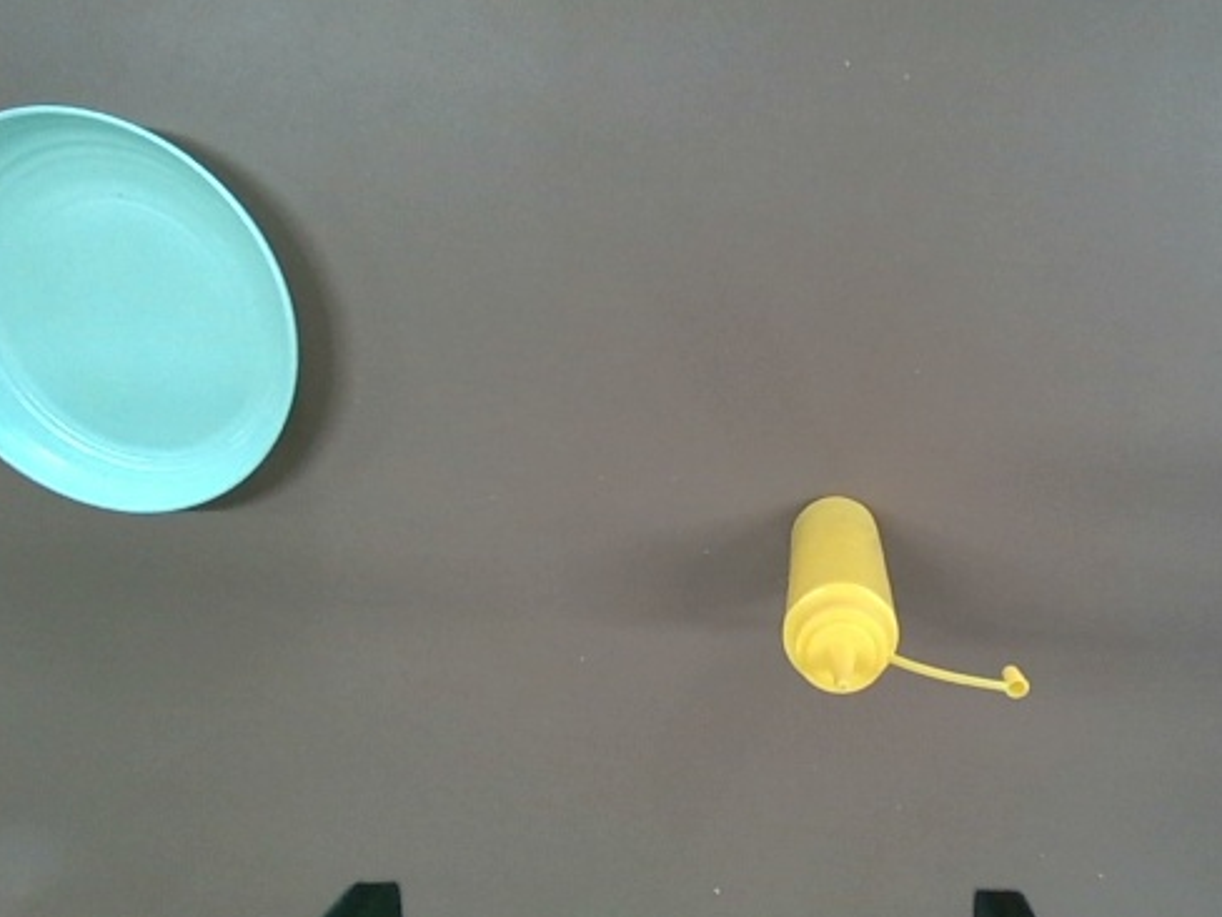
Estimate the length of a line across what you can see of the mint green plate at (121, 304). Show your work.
True size ≈ 19.7 cm
Edge pixels: (125, 121), (125, 509)
Size in the image = 509 - 121 = 388 px
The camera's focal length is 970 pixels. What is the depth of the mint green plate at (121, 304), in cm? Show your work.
Distance from the camera = focal length · true size / size in the image = 970 · 19.7 / 388 = 49.2 cm
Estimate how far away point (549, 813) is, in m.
0.604
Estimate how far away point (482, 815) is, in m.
0.607
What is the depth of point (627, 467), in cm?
52.4
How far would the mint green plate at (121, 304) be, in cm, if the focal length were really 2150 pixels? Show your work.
Distance from the camera = focal length · true size / size in the image = 2150 · 19.7 / 388 = 109.2 cm
